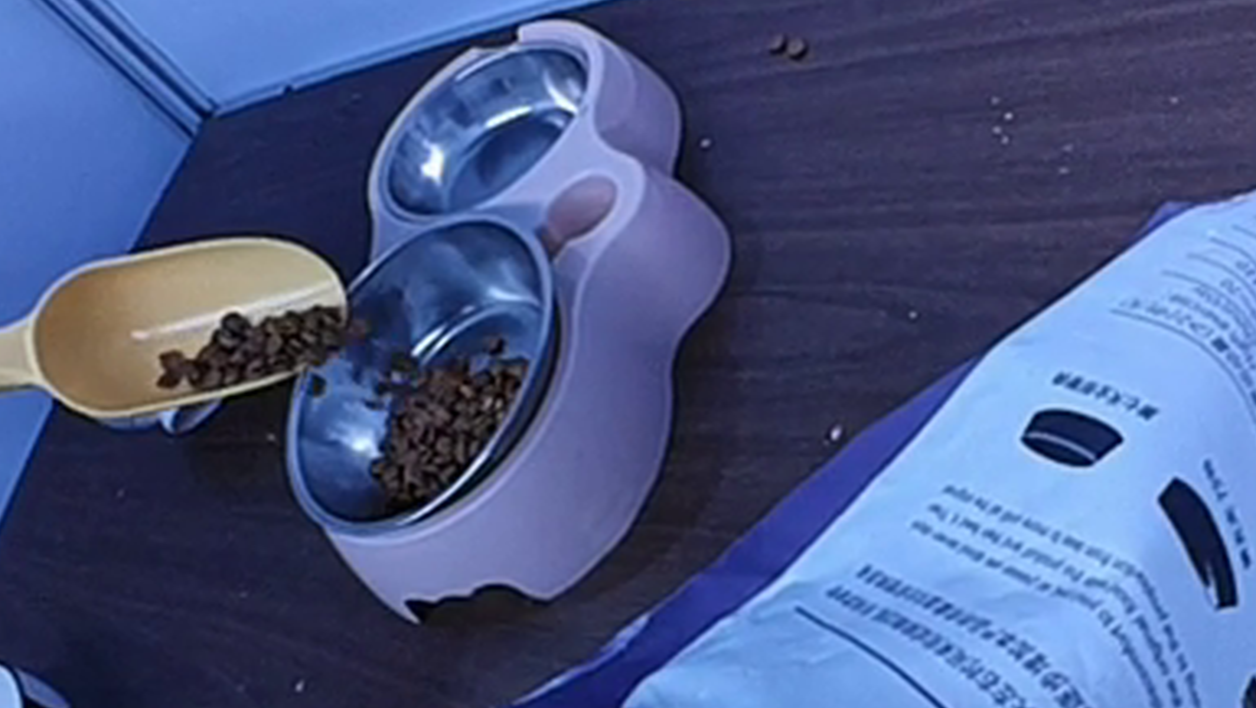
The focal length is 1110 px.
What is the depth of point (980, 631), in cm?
12.2
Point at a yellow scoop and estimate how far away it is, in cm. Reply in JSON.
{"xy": [92, 337], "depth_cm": 38.0}
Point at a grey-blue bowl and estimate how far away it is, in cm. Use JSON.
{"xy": [471, 282], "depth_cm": 46.1}
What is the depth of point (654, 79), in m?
0.516
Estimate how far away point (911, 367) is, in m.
0.386
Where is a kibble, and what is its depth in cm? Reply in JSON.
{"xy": [246, 347], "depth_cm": 39.6}
